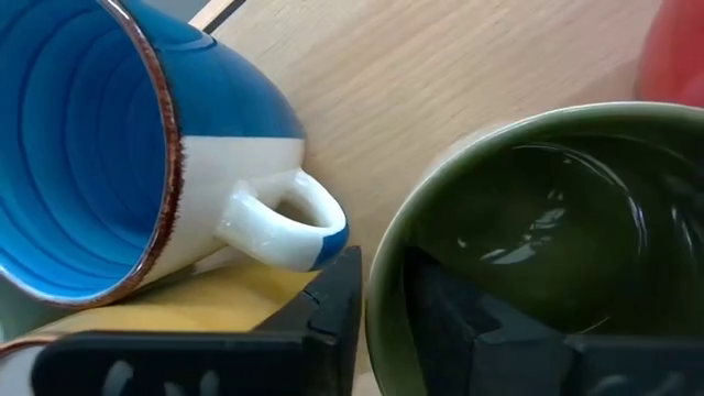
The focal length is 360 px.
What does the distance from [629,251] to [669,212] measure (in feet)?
0.060

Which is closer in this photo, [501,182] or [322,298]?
[322,298]

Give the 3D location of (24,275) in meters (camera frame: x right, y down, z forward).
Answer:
(-0.098, 0.022, 0.105)

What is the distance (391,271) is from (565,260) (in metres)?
0.087

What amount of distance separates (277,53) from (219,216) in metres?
0.114

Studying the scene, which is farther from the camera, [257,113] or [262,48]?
[262,48]

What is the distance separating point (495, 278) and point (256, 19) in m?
0.168

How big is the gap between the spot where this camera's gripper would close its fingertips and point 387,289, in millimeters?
20

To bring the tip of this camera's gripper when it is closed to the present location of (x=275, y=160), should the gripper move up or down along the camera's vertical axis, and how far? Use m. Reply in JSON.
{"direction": "up", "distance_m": 0.033}

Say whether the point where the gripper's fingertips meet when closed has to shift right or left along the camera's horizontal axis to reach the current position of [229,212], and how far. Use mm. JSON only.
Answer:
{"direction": "left", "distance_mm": 45}

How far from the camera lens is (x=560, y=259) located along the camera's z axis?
0.450ft

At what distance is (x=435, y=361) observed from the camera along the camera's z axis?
3.05 inches

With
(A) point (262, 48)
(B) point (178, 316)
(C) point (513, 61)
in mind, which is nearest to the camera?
(B) point (178, 316)

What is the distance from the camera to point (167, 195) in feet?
0.270

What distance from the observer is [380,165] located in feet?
0.563

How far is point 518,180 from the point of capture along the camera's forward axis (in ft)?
0.453

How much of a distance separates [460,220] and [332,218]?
0.052 meters

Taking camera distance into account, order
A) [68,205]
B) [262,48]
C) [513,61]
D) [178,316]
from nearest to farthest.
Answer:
1. [178,316]
2. [68,205]
3. [513,61]
4. [262,48]

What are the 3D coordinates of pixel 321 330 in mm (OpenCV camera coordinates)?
(-5, 21, 59)

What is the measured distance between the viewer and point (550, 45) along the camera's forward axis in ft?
0.494

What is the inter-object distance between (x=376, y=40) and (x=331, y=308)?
0.456 ft

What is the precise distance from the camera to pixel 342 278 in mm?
81

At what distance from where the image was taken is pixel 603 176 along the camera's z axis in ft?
0.415

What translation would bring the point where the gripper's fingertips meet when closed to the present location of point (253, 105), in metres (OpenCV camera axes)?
(-0.042, -0.050, 0.004)

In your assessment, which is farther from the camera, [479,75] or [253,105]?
[479,75]

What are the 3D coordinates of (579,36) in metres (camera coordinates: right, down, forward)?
(0.094, -0.069, 0.147)

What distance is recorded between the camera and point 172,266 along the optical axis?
0.318 ft
